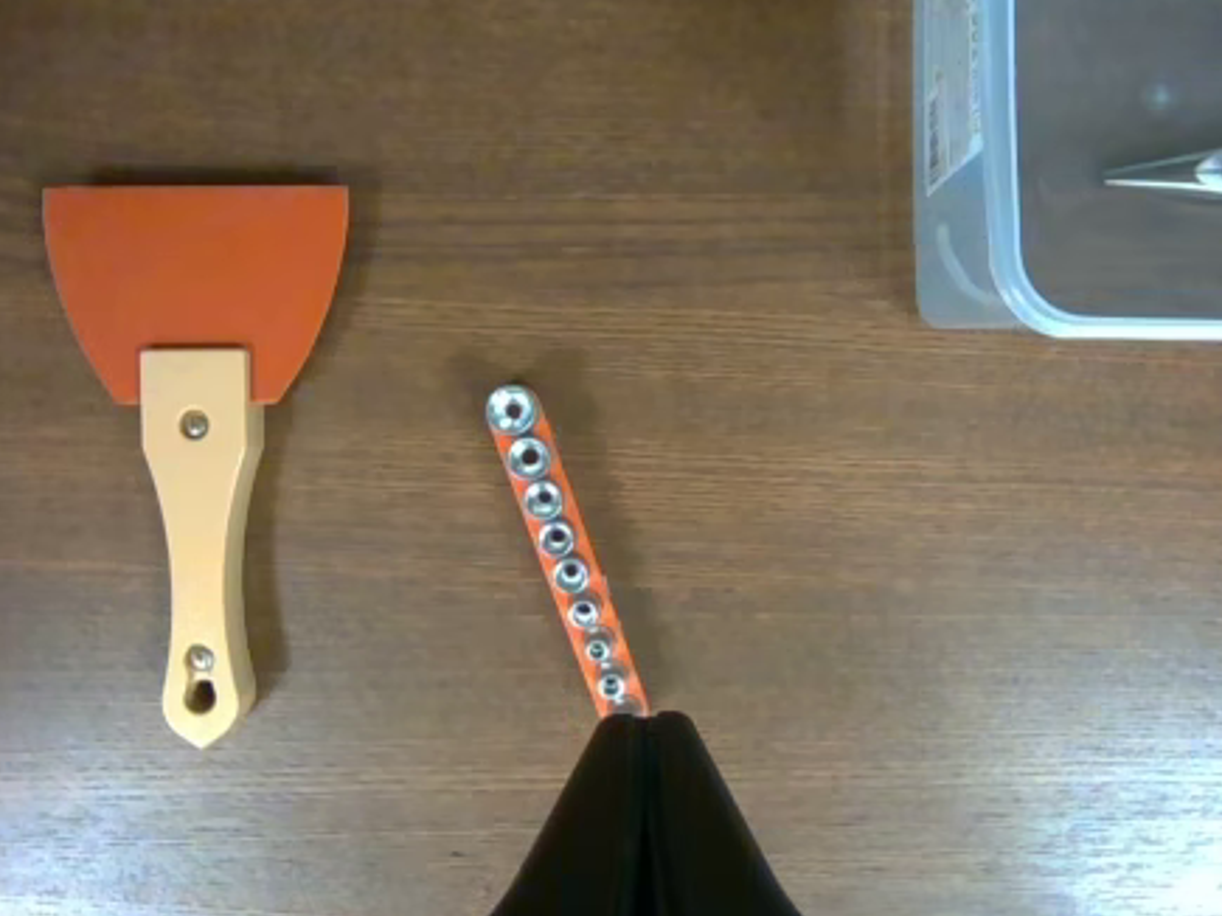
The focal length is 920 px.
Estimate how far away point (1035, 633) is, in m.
0.317
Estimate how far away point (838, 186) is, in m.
0.313
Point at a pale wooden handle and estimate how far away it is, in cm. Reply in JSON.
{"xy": [198, 411], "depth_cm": 29.2}
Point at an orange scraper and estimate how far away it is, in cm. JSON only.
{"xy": [192, 265], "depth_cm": 29.4}
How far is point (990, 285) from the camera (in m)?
0.225
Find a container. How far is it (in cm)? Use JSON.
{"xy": [1122, 46], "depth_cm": 31.5}
